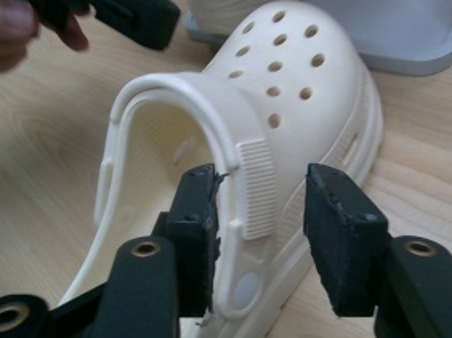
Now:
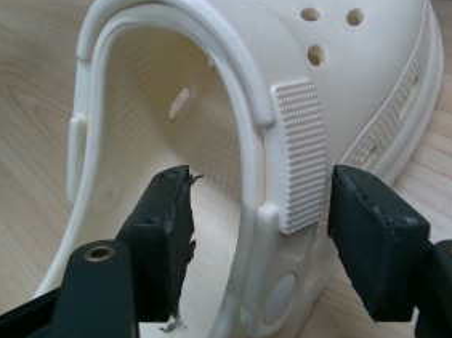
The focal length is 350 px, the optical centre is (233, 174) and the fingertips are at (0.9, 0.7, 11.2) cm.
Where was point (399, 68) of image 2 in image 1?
[339, 129]
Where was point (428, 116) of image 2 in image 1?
[370, 162]
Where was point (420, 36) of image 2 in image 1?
[356, 106]
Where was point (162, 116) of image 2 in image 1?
[167, 160]
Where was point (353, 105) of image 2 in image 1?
[302, 155]
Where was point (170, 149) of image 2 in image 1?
[173, 186]
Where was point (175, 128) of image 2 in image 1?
[176, 170]
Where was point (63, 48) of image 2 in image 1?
[85, 102]
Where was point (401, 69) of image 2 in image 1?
[340, 130]
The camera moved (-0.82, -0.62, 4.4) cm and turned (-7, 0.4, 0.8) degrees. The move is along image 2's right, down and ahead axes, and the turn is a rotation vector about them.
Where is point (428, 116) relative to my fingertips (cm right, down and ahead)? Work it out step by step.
Match in image 1: (370, 162)
Lens distortion: small
With the camera's turn undone = (370, 162) rotated by (7, -0.4, -0.8) degrees = (368, 117)
Parallax in x = 368 - 428 = -60 px
Pixels from centre = 368 - 233 = 135 px
Depth = (focal length * move right - pixels from centre * move ahead) / parallax = (350 * (-0.82) - 135 * 4.4) / (-60) = (-287 - 594) / (-60) = -881 / (-60) = 14.7 cm
Right of the camera = (x - centre x) * depth / focal length = (428 - 233) * 14.7 / 350 = 8.2 cm
Down from the camera = (y - centre y) * depth / focal length = (116 - 174) * 14.7 / 350 = -2.4 cm
Offset = (right, down, depth) - fingertips = (8.2, -2.4, 14.7) - (0.9, 0.7, 11.2) = (7.3, -3.1, 3.5) cm
Would the fingertips close on that exact spot? no
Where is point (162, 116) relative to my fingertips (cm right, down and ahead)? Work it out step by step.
Match in image 1: (167, 160)
Lens distortion: small
With the camera's turn undone = (167, 160) rotated by (7, -0.4, -0.8) degrees = (163, 118)
Parallax in y = 118 - 116 = 2 px, too small to triangulate
Estimated depth ≈ 17.9 cm
Right of the camera = (x - centre x) * depth / focal length = (162 - 233) * 17.9 / 350 = -3.6 cm
Down from the camera = (y - centre y) * depth / focal length = (116 - 174) * 17.9 / 350 = -3.0 cm
Offset = (right, down, depth) - fingertips = (-3.6, -3.0, 17.9) - (0.9, 0.7, 11.2) = (-4.5, -3.7, 6.7) cm
Would the fingertips close on that exact spot? no
